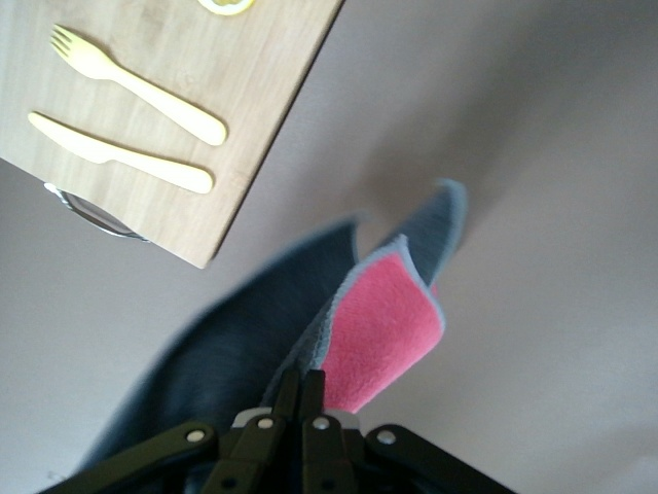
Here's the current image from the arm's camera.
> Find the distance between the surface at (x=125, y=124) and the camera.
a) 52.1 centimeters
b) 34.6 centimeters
b
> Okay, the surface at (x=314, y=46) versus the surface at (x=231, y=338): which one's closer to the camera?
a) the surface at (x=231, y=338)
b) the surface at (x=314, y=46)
a
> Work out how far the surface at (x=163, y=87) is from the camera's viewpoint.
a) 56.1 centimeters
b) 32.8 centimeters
b
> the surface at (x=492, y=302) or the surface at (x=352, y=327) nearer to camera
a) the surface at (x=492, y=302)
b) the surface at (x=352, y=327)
b
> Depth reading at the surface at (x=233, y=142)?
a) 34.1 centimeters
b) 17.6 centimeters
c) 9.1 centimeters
a
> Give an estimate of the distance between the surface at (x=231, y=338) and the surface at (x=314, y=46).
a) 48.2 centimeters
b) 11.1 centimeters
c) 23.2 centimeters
c
